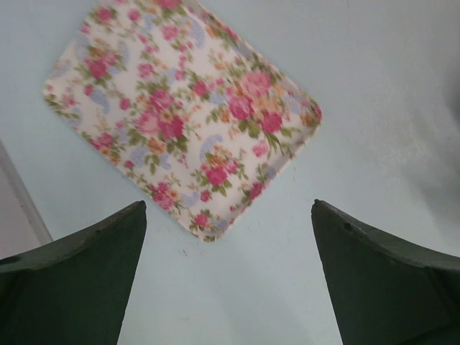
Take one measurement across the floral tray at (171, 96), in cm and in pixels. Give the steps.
True span ≈ 30.3 cm
Edge pixels: (86, 21), (269, 181)
Span in pixels = √((269 - 86)² + (181 - 21)²) = 243 px
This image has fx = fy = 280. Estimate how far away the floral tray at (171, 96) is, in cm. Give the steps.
Depth = focal length × true span / span in pixels = 280 × 30.3 / 243 = 34.9 cm
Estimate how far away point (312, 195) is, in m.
0.337
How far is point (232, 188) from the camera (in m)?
0.347
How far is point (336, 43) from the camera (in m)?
0.312
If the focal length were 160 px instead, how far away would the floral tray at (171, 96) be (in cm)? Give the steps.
Depth = focal length × true span / span in pixels = 160 × 30.3 / 243 = 20.0 cm
